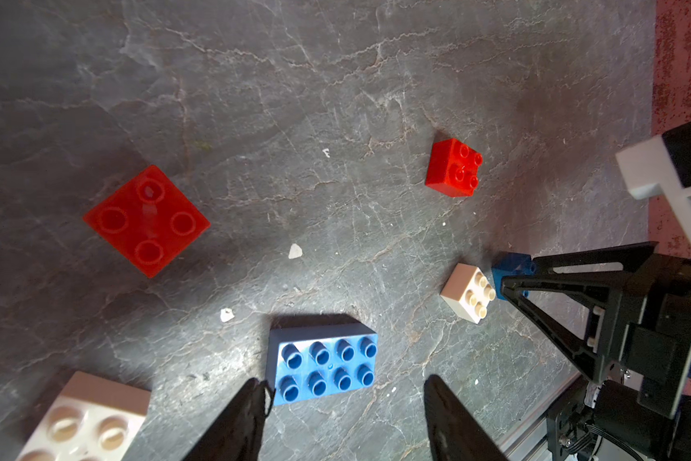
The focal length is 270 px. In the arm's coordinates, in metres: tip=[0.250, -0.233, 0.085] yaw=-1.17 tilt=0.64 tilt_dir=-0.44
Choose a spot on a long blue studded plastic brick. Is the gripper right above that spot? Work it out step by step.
Long blue studded plastic brick: pixel (320, 361)
Spot straight below the gripper: (285, 325)
Gap right in the picture ~ 0.015 m
Gap up in the picture ~ -0.017 m
Picture right, in the arm's axes = (cos(yaw), sin(yaw)) = (cos(-1.17), sin(-1.17)) = (0.390, -0.921)
Picture up, in the arm's axes = (-sin(yaw), cos(yaw)) = (0.921, 0.390)
Move = gap right * picture right + gap up * picture up = 0.015 * (0.390, -0.921) + (-0.017) * (0.921, 0.390) = (-0.010, -0.020) m
Goal = tip + move = (0.250, -0.233) + (-0.010, -0.020) = (0.240, -0.253) m
Distance to move = sqrt((-0.010)**2 + (-0.020)**2) = 0.022 m
Lined up (within 0.02 m)? 0.022 >= 0.02, so no
